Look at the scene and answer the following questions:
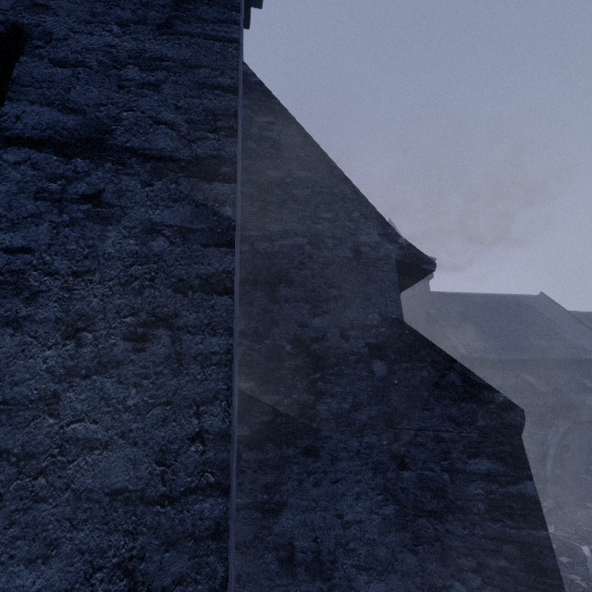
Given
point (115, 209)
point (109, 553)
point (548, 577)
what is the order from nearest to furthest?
point (109, 553), point (115, 209), point (548, 577)

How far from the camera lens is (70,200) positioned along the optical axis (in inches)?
62.6

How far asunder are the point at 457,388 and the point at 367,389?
1076 mm

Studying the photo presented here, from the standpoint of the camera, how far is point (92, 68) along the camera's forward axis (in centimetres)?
189

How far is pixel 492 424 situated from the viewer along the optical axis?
333 centimetres

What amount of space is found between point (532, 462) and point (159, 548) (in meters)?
18.2

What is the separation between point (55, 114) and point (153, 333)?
1.47 metres

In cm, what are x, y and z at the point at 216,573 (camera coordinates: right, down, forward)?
(-32, 112, 120)

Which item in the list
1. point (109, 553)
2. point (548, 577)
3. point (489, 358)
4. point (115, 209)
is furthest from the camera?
point (489, 358)

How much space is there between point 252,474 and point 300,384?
1155mm

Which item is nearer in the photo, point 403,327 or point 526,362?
point 403,327

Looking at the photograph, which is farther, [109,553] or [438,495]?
[438,495]

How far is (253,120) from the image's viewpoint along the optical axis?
5.19 m

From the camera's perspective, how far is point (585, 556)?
8734 mm

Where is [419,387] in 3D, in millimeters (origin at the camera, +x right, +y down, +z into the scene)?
(1586, 1170, 3801)

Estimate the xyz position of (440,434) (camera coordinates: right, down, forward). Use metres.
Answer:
(1.75, 1.67, 3.58)

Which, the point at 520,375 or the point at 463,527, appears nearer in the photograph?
the point at 463,527

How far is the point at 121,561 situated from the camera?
1161mm

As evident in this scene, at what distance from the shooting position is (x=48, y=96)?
1.77m

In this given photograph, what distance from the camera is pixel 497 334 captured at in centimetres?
2152

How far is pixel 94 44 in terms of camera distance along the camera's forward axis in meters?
1.95

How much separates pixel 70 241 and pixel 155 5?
6.46 ft

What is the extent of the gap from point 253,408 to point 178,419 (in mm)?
2476
